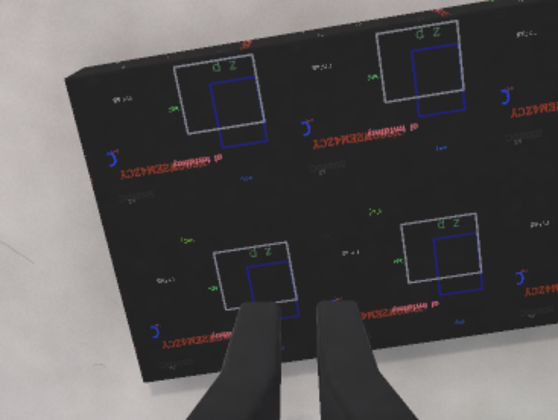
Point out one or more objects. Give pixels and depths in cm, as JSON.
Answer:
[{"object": "box", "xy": [406, 172], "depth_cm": 25.0}]

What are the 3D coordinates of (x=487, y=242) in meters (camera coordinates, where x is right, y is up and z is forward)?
(0.075, -0.012, 0.258)

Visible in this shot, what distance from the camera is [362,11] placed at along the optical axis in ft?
0.84

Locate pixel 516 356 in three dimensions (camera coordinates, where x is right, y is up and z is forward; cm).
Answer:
(10.0, -6.2, 30.4)

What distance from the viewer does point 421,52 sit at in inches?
9.25

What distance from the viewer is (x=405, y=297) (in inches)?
10.50

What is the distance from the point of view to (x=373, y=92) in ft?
0.79

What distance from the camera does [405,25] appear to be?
232 millimetres

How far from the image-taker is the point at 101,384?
1.027 feet

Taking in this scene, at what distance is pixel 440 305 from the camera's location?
0.878 ft

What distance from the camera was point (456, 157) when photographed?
0.812 ft
